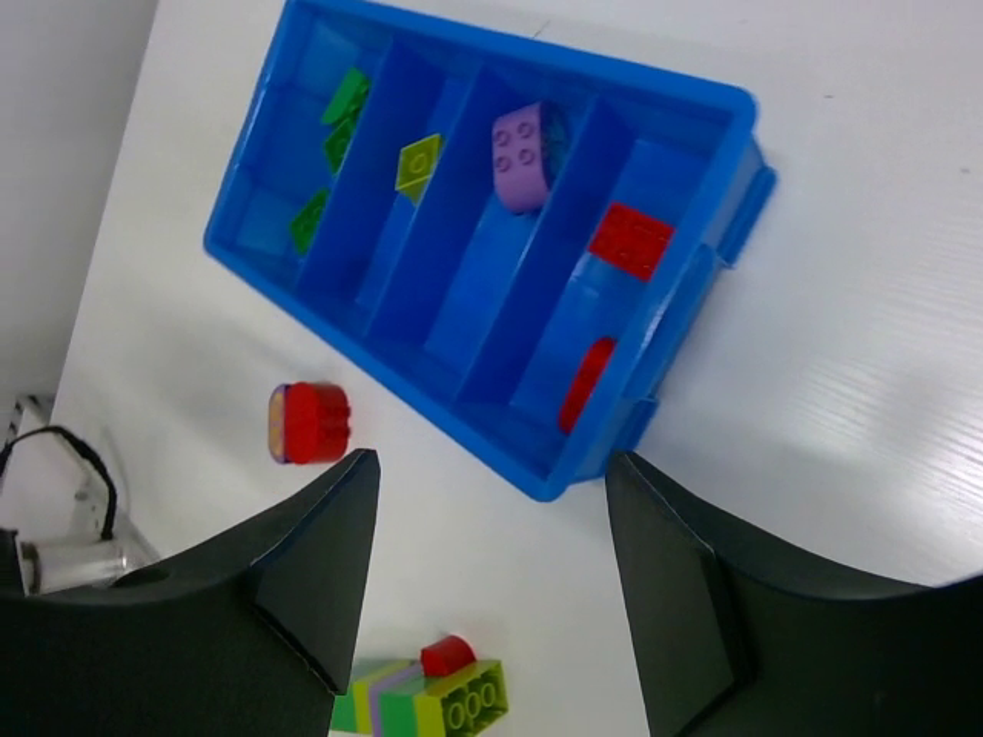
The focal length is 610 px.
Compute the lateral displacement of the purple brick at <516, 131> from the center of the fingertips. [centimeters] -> 1.3 centimeters right
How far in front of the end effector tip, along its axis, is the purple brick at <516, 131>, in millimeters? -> 253 millimeters
